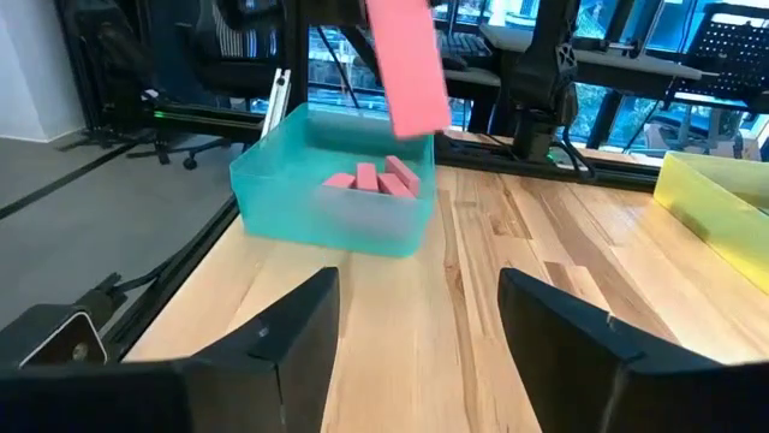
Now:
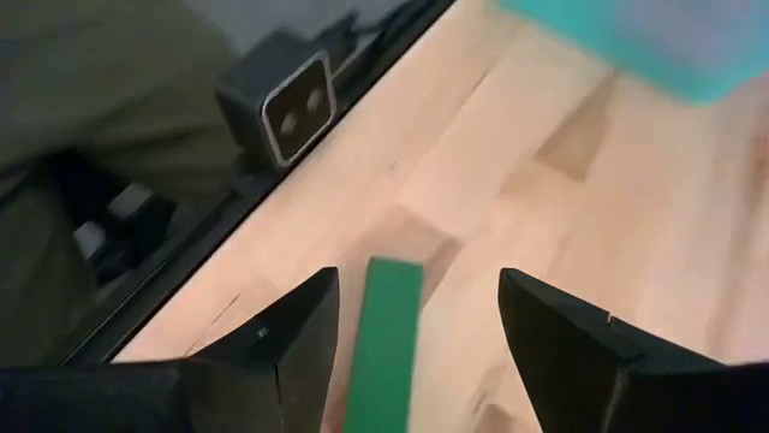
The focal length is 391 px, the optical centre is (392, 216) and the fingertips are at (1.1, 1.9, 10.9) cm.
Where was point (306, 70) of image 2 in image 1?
[71, 323]
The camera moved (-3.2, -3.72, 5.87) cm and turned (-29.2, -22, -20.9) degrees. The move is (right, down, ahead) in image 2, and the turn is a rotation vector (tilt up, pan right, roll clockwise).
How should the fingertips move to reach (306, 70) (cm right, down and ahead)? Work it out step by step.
Match in image 1: (71, 323)
Lens distortion: small, but the parallax is too slight for a reliable depth
Depth ~ 16.7 cm
Right of the camera = (x - centre x) * depth / focal length = (306 - 392) * 16.7 / 391 = -3.7 cm
Down from the camera = (y - centre y) * depth / focal length = (70 - 216) * 16.7 / 391 = -6.2 cm
Offset = (right, down, depth) - fingertips = (-3.7, -6.2, 16.7) - (1.1, 1.9, 10.9) = (-4.8, -8.1, 5.8) cm
Between the fingers? no
